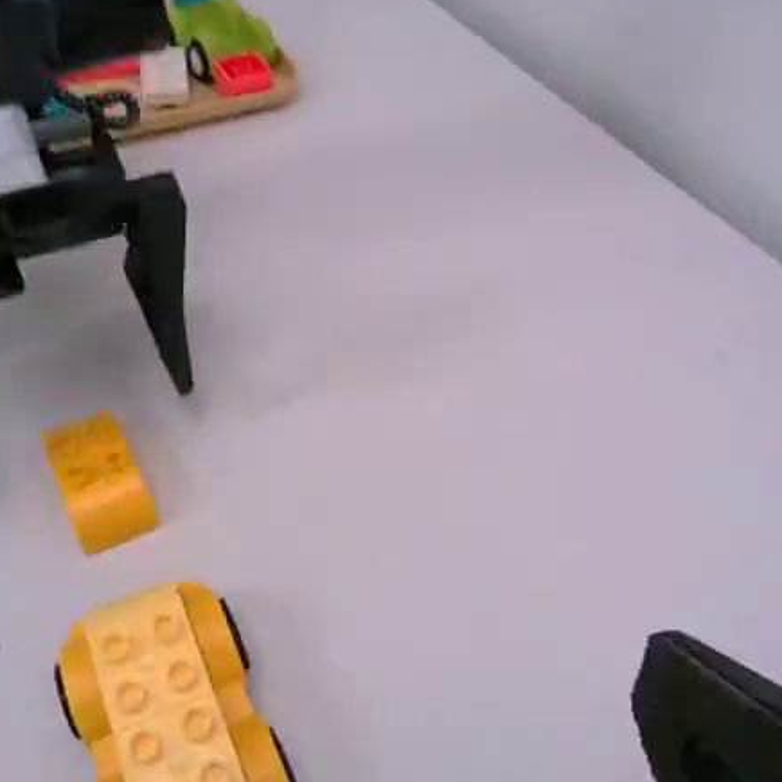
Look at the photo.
Input: Is the dark wheel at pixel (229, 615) beyond a 96 mm straight-line reach from the fingertips of the gripper? (Y/N)
Output: Y
Input: what move in the camera's directions, left/right, up/down and forward/back, gets the yellow car at pixel (193, 768) to where the dark wheel at pixel (229, 615) is?
Output: 6 mm to the right, 31 mm up, 46 mm forward
Input: which direction does the dark wheel need to be dragged to reach the yellow block at pixel (108, 498), right or left?
Output: left
Input: Which way does the yellow block at pixel (108, 498) have to go in the picture to reach the yellow car? Up or down?
Output: down
